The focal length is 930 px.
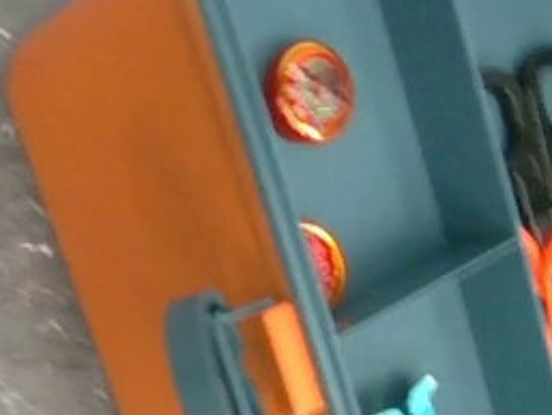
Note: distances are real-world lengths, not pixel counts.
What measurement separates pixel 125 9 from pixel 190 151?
4.0cm

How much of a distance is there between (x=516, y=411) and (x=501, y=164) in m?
0.074

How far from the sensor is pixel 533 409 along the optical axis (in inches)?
11.28

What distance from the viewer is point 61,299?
1.043 feet

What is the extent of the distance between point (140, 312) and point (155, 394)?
3.0 cm

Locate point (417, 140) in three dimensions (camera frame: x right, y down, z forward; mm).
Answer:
(38, -18, 278)

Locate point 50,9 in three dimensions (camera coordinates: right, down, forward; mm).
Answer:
(-80, -69, 327)

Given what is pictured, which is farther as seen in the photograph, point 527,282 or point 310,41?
point 527,282

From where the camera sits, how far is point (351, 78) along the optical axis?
0.841ft

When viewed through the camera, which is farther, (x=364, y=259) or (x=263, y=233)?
(x=364, y=259)

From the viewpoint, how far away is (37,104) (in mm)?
290

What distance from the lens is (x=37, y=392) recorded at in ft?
1.012

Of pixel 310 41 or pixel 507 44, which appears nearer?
pixel 310 41

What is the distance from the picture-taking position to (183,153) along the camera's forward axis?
0.771 feet

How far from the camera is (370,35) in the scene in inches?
10.63

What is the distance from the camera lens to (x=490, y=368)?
287 mm

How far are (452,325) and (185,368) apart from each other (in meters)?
0.102

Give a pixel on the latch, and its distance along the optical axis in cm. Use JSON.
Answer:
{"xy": [218, 398], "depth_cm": 20.4}
